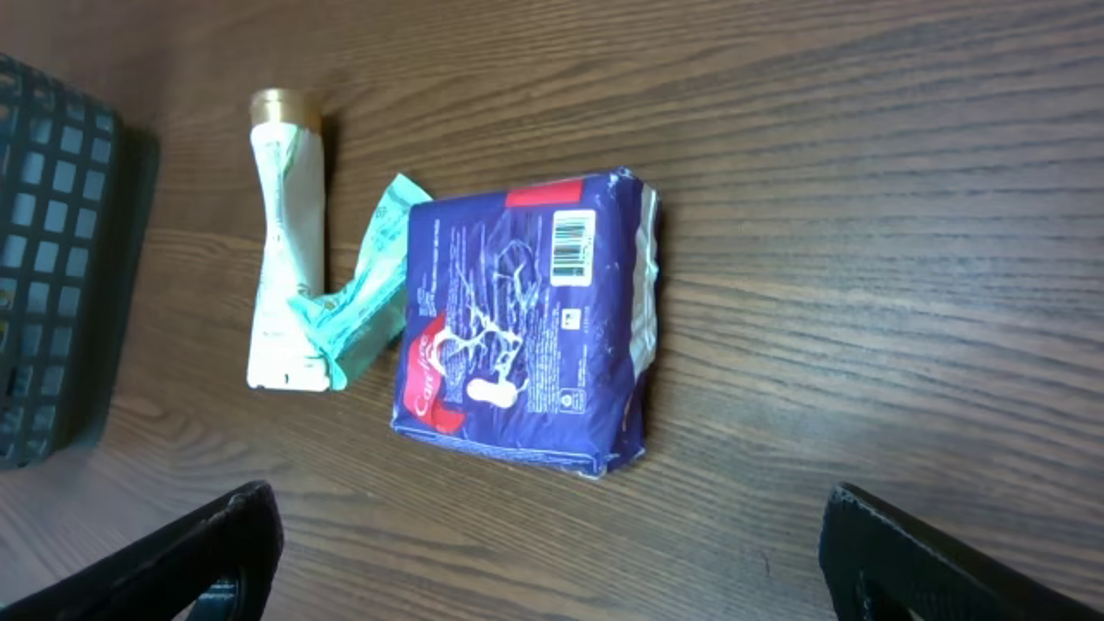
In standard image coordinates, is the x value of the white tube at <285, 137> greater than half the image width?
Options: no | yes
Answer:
no
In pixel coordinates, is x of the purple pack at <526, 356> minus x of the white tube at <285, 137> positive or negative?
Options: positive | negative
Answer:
positive
